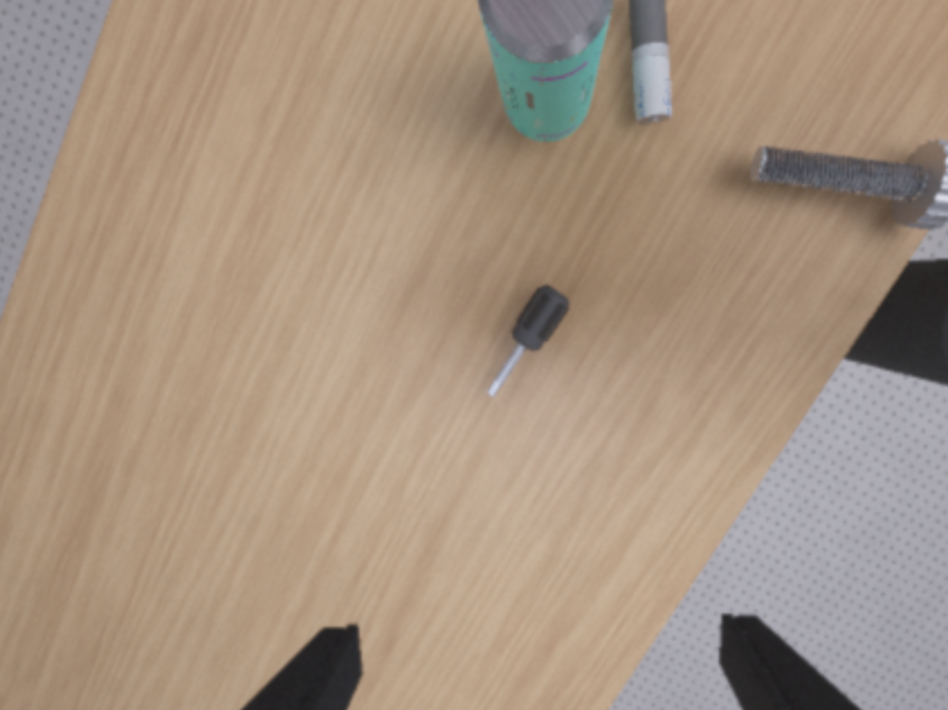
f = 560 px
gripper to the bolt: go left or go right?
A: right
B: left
A: right
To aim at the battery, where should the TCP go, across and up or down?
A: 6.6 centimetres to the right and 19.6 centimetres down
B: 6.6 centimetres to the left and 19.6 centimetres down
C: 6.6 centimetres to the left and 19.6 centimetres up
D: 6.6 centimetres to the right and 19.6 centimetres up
D: 6.6 centimetres to the right and 19.6 centimetres up
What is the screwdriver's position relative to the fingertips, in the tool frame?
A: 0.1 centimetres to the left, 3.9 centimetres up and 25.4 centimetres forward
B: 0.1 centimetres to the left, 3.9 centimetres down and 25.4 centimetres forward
A: 0.1 centimetres to the left, 3.9 centimetres up and 25.4 centimetres forward
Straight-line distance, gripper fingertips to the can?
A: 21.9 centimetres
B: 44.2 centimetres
A: 21.9 centimetres
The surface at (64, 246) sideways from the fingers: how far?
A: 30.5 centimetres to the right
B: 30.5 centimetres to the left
B: 30.5 centimetres to the left
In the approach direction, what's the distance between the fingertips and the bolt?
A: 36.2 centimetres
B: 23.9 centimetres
B: 23.9 centimetres
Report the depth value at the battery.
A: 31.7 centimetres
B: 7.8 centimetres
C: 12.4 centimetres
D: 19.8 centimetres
A: 31.7 centimetres
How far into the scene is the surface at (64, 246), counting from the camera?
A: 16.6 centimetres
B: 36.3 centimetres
B: 36.3 centimetres
